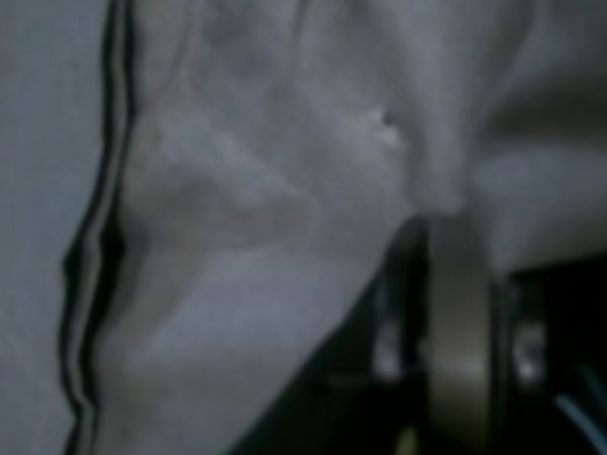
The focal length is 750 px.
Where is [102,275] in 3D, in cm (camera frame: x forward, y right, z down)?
(17.3, -4.1, 1.1)

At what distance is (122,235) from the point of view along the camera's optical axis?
16.8cm

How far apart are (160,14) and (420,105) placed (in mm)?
58

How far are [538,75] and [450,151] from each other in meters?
0.02

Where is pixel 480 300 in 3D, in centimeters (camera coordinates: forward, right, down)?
(9.0, 2.2, 0.9)

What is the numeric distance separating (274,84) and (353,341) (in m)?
0.06

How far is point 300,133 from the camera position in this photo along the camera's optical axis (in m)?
0.14

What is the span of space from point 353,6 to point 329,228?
37 millimetres

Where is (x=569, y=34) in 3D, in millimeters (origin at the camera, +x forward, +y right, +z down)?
(98, 35, -26)

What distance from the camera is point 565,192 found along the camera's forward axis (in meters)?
0.10

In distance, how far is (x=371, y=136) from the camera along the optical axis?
125 millimetres

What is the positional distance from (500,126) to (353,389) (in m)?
0.04

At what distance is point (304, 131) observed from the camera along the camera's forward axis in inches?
5.30

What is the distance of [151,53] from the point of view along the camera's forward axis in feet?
0.51

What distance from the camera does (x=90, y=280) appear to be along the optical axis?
17.3 centimetres

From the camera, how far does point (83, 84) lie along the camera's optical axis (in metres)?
0.17

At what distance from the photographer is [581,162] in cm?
9.7
